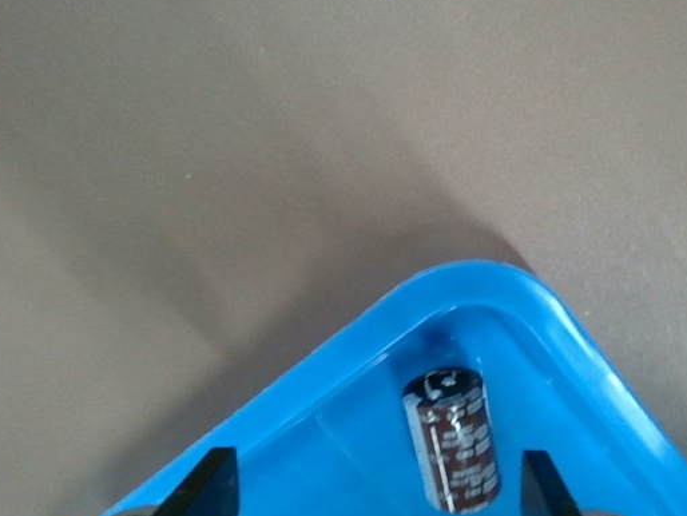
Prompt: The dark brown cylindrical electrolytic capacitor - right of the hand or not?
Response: yes

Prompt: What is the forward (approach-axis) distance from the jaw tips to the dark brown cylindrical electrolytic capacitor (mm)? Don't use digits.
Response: fourteen millimetres

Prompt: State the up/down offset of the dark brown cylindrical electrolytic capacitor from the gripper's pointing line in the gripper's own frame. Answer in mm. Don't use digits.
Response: up: twenty-two millimetres

